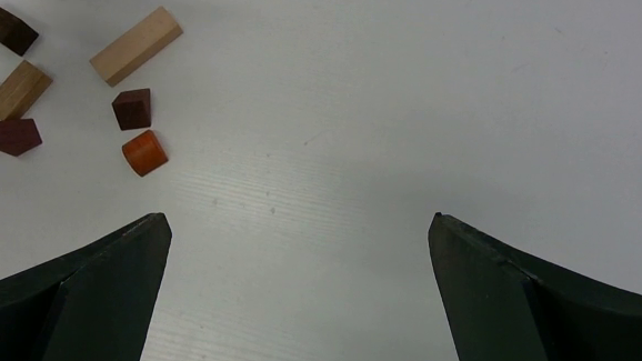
Query: If I draw an arrow from the dark brown cube at (12,137) to the gripper, does it point right or left?
Result: Right.
Query: Suppose the image is mirrored so that its left and right trade places. Is the dark brown cube at (12,137) then on the right or left side?
Result: Right.
